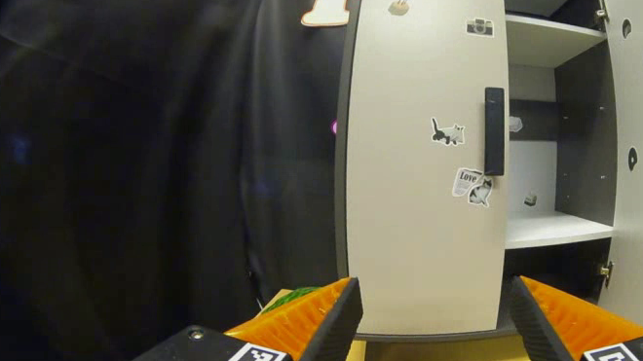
distant one of pixel (374, 138), pixel (273, 131): pixel (273, 131)
the cabinet seen at (418, 141) camera range (cm): 43.4
pixel (428, 264) depth from viewpoint (cm): 46.1
closer to viewer pixel (460, 179) vs pixel (378, 310): pixel (460, 179)
spatial distance pixel (273, 131) to pixel (348, 303) (cm): 84.4
pixel (360, 249) z distance from camera (cm): 47.9
direct distance pixel (374, 138)–the cabinet seen at (418, 141) (cm): 6.5
camera depth of pixel (348, 303) (cm): 13.7
